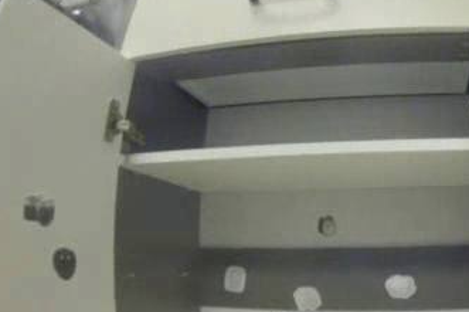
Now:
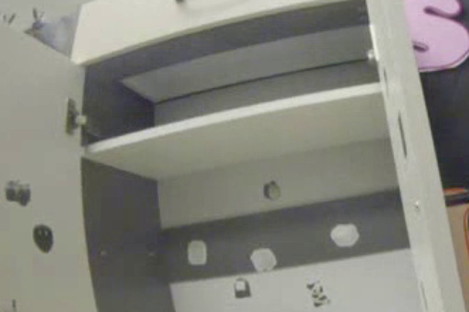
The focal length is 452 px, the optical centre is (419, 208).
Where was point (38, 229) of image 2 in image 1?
[60, 252]
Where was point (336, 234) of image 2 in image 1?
[391, 284]
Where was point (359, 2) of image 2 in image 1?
[465, 36]
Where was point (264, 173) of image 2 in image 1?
[321, 206]
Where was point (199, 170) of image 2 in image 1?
[250, 191]
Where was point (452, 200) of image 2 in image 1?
out of view
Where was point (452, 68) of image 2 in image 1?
out of view
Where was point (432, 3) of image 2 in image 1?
out of view
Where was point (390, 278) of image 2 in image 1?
out of view
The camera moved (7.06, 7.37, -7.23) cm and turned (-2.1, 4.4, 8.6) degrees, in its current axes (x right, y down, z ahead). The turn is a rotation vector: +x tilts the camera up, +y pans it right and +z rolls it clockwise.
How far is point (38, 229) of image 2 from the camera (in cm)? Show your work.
Match in image 1: (60, 252)
Lens distortion: too large to triangulate
Depth ≈ 43.6 cm
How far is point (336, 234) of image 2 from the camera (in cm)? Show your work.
Match in image 1: (391, 284)
Lens distortion: too large to triangulate
Depth ≈ 86.3 cm
